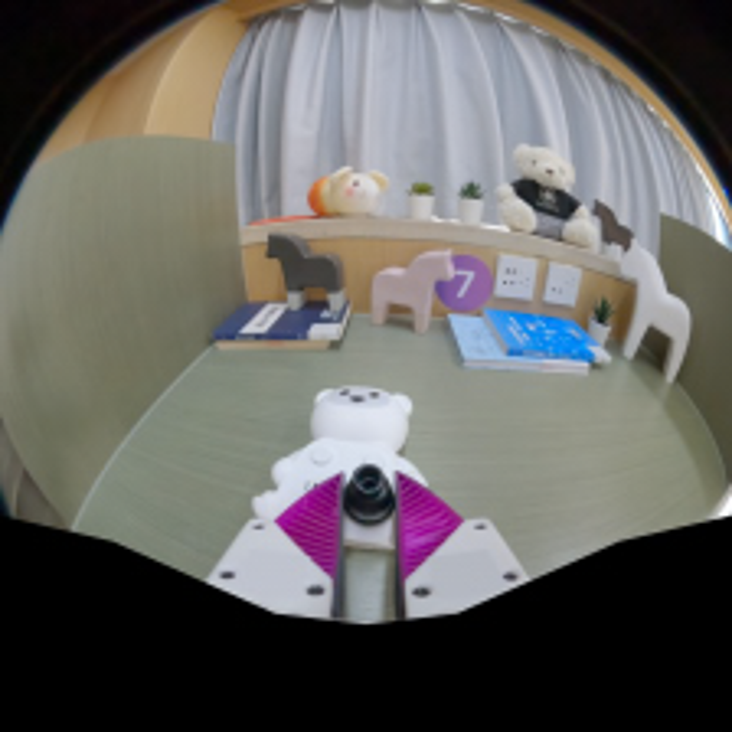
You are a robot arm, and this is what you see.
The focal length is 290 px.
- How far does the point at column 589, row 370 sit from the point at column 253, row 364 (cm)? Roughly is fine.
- about 57 centimeters
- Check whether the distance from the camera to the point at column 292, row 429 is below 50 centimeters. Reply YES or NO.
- YES
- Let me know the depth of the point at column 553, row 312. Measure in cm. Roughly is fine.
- about 51 centimeters
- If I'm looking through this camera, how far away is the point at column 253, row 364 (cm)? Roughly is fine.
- about 42 centimeters
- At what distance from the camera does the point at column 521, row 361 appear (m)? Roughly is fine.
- about 0.39 meters
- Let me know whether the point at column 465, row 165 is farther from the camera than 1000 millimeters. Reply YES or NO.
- NO
